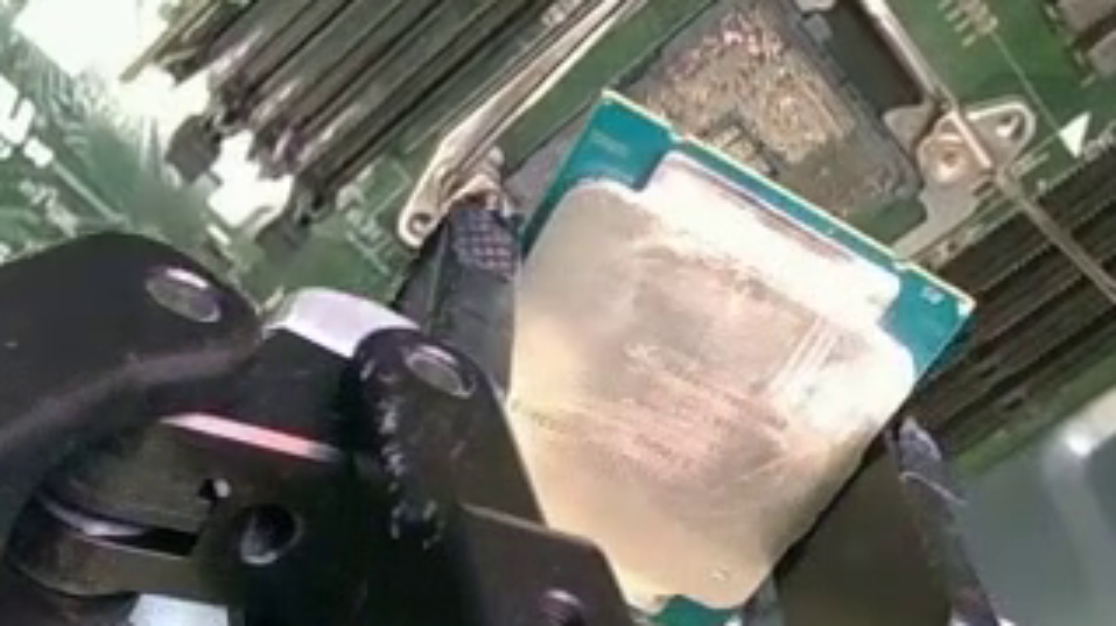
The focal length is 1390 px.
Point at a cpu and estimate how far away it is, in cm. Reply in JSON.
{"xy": [708, 365], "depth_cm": 14.3}
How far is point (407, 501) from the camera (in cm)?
9.5
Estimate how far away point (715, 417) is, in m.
0.146
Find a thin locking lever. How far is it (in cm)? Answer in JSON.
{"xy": [1054, 232], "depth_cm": 26.3}
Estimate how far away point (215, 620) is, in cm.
32.7
